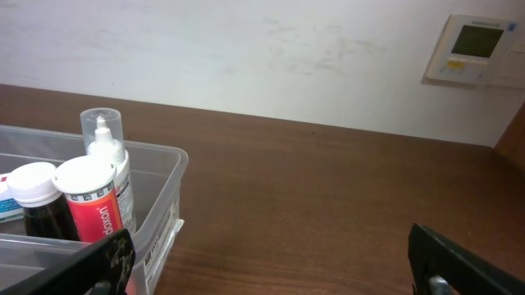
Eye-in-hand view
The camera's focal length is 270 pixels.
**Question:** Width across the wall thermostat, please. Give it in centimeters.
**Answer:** 13.9

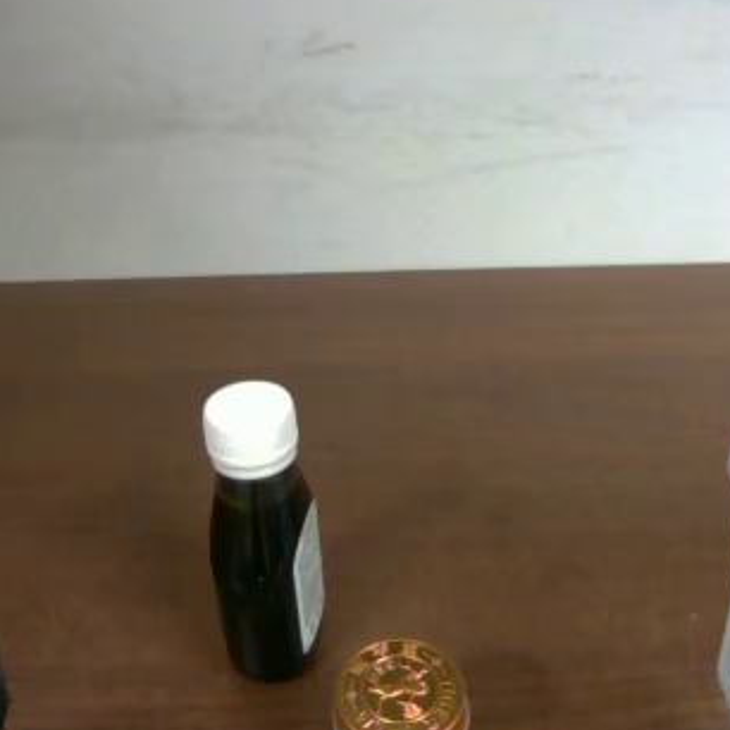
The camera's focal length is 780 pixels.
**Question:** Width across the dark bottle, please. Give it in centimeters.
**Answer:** 3.8

